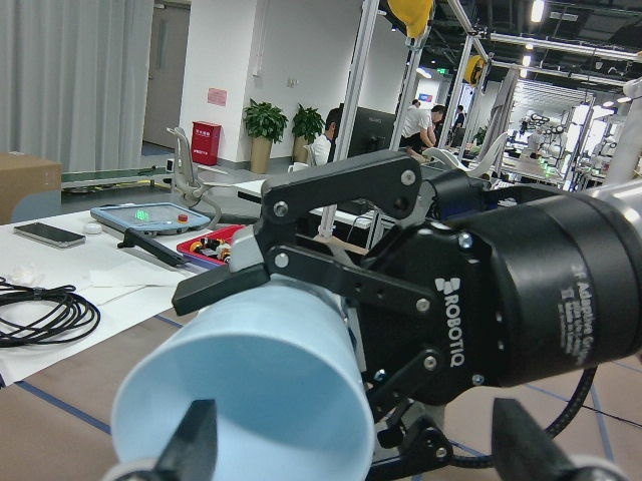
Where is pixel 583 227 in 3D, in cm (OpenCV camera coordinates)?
(10.0, -0.6, 17.9)

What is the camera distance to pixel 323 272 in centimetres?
17.4

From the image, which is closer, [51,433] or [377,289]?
[377,289]

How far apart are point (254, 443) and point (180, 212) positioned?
139.2cm

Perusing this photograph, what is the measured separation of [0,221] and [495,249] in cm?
310.2

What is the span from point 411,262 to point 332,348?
5.6cm

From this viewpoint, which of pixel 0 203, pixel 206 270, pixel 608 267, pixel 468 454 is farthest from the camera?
pixel 0 203

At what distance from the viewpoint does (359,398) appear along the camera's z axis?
0.439ft

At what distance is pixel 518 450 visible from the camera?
0.418 feet

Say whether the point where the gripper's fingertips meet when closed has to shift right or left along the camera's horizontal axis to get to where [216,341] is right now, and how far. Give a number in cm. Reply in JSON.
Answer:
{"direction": "left", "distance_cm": 4.7}

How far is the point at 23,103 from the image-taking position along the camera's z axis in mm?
3363

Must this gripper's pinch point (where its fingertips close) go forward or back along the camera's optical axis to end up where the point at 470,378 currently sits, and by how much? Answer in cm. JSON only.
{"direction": "forward", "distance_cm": 3.7}

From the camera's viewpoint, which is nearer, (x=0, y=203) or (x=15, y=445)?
(x=15, y=445)

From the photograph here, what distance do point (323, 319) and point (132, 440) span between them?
7.2cm

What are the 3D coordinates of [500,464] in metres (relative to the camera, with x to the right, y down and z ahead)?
(0.054, 0.068, 0.142)

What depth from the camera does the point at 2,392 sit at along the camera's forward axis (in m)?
0.545

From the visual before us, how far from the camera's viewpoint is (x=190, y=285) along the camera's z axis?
0.179 meters

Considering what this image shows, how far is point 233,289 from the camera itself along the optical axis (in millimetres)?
174

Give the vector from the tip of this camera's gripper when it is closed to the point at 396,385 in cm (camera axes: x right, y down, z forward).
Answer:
(1.7, 0.1, 2.8)

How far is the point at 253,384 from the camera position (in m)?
0.161

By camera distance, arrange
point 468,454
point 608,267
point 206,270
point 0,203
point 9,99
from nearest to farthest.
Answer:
point 608,267 → point 468,454 → point 206,270 → point 0,203 → point 9,99

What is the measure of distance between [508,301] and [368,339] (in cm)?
5.5

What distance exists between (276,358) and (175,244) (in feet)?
3.863

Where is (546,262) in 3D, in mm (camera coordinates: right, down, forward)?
(83, 7, 173)

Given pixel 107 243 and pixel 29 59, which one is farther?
pixel 29 59

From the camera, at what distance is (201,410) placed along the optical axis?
0.135m

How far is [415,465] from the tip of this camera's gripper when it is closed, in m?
0.069
